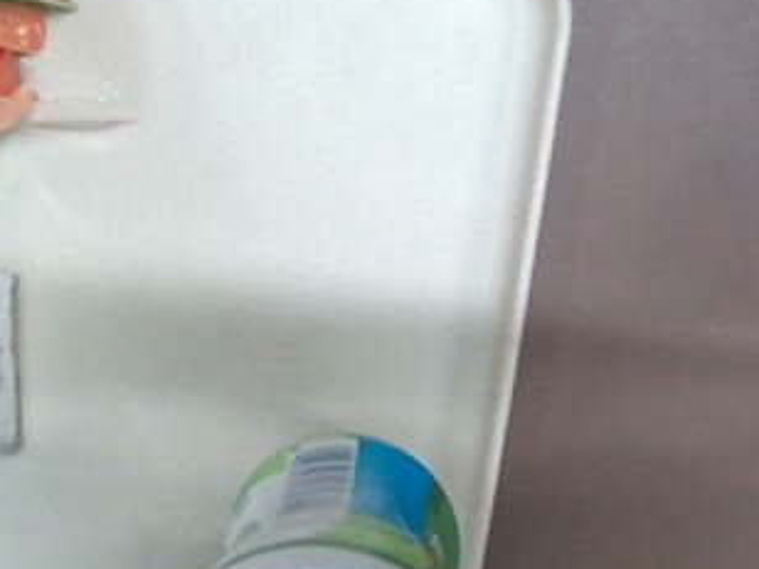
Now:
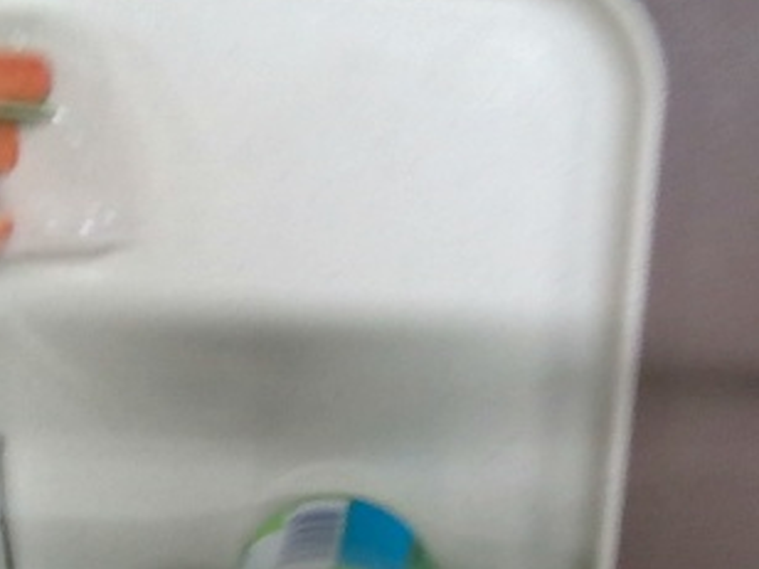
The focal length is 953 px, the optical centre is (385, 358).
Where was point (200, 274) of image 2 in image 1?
[190, 150]
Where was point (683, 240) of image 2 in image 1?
[585, 149]
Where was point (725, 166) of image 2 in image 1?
[622, 91]
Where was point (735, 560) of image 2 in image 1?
[610, 417]
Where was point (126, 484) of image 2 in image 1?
[118, 320]
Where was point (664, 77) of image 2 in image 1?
[577, 14]
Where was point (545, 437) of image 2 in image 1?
[462, 304]
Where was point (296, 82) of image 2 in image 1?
out of view
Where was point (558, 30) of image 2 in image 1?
out of view
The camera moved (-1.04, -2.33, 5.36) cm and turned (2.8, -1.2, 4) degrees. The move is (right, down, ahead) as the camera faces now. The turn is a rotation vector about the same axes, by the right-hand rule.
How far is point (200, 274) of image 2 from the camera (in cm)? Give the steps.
Match in image 1: (190, 150)
Lens distortion: small
Corrected for the turn = (190, 150) rotated by (-2.8, 1.2, -4) degrees = (200, 212)
Shift in y = 212 - 274 = -62 px
Pixels from centre = 212 - 358 = -146 px
Depth = (focal length * move down - pixels from centre * move ahead) / shift = (953 * (-2.33) - (-146) * 5.36) / (-62) = (-2220.49 - (-782.56)) / (-62) = -1437.93 / (-62) = 23.2 cm
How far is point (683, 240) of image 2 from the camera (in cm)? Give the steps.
Match in image 1: (585, 149)
Lens distortion: small
Corrected for the turn = (585, 149) rotated by (-2.8, 1.2, -4) degrees = (590, 182)
Shift in x = 590 - 683 = -93 px
Pixels from centre = 590 - 385 = 205 px
Depth = (focal length * move right - pixels from centre * move ahead) / shift = (953 * (-1.04) - 205 * 5.36) / (-93) = (-991.12 - 1098.8) / (-93) = -2089.92 / (-93) = 22.5 cm
